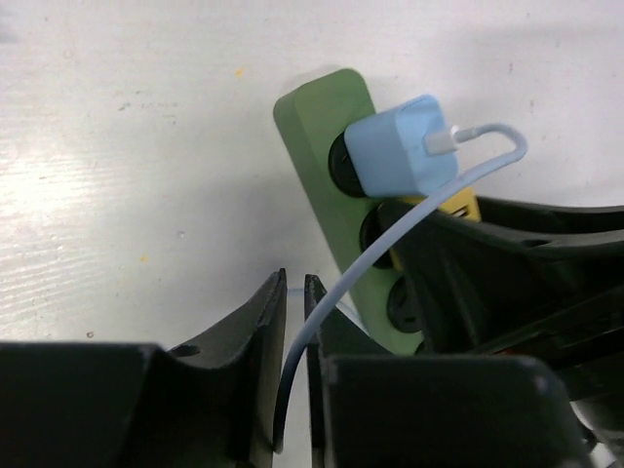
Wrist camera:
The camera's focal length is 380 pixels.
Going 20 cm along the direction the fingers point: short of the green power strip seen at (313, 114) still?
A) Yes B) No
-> B
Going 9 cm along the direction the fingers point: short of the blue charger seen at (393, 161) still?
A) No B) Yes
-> A
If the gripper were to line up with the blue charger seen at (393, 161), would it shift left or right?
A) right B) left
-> A
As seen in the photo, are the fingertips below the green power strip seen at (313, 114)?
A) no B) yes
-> B
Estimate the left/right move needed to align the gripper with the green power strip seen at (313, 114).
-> 0.6 cm to the right.
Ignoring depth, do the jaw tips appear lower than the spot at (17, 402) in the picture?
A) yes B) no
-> B
